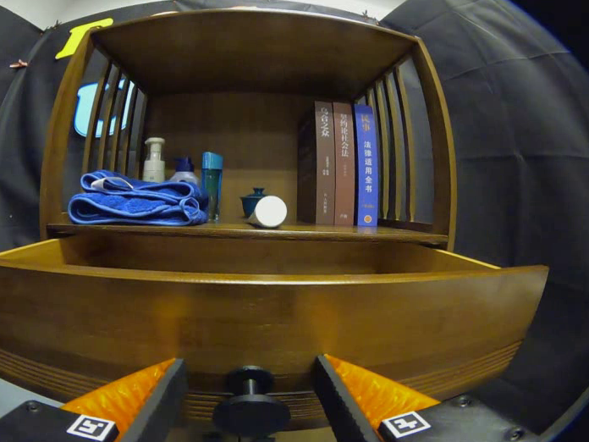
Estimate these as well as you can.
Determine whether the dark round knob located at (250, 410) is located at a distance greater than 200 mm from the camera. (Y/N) N.
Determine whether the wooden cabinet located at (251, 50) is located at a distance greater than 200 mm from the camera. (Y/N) Y.
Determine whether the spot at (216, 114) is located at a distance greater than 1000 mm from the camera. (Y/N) N.
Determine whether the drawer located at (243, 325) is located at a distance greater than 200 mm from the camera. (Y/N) N.
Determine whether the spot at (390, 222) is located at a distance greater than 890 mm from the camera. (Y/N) N.
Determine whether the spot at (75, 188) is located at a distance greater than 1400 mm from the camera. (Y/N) N.
